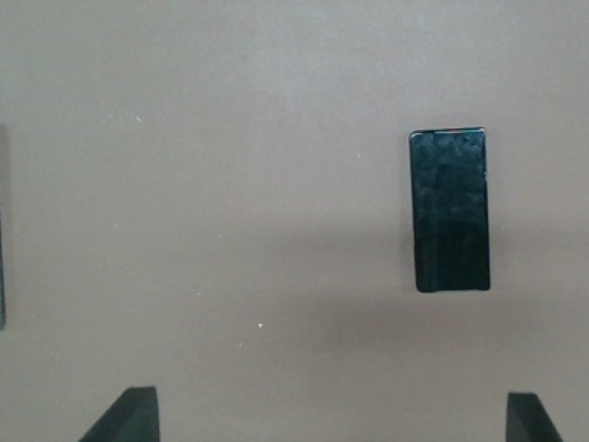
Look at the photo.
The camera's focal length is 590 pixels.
### How long is the phone at [450, 195] in reality?
15.3 cm.

### Depth to the phone at [450, 195], please.
56.1 cm.

### How wide do my fingers need to spread to hold the phone at [450, 195]?
7.0 cm.

